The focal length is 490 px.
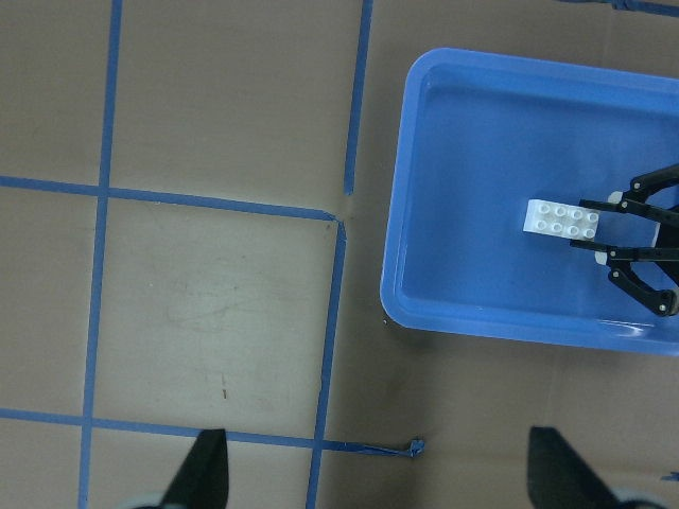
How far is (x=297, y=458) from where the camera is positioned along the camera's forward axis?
523 mm

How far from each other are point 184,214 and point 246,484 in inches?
11.56

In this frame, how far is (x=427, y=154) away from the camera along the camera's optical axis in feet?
1.621

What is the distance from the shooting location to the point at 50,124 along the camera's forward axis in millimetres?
489

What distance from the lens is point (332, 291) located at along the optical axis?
508mm

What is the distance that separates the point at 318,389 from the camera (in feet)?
1.697

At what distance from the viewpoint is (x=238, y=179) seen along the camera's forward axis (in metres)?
0.497

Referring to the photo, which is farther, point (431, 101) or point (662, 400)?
point (662, 400)

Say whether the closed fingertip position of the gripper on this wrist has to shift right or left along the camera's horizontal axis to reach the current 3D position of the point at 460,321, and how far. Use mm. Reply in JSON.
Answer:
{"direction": "right", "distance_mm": 103}

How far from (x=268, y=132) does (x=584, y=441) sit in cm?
46.7

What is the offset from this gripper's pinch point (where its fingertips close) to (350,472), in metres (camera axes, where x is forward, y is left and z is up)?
(0.365, 0.005, -0.176)

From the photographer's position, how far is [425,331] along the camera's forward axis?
51.3 cm

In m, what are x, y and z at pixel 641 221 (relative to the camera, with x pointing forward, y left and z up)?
(0.505, -0.306, 0.034)

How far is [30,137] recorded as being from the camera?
1.606 ft

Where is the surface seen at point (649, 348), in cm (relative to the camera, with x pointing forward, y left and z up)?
(48.6, -30.4, -9.4)

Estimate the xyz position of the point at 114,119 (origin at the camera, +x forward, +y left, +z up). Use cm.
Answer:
(48.9, 23.0, 13.4)

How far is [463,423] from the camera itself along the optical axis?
52.3 cm

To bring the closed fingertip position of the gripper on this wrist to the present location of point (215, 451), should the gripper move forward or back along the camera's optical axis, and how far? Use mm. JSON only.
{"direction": "back", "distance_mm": 30}

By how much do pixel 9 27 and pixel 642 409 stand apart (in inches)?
29.90

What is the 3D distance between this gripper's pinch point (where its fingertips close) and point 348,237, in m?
0.351

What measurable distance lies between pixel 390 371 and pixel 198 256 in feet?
0.764

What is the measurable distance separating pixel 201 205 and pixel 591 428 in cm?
47.5

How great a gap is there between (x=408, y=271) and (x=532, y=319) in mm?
136

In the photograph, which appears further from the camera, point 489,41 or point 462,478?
point 462,478

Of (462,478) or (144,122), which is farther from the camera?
(462,478)
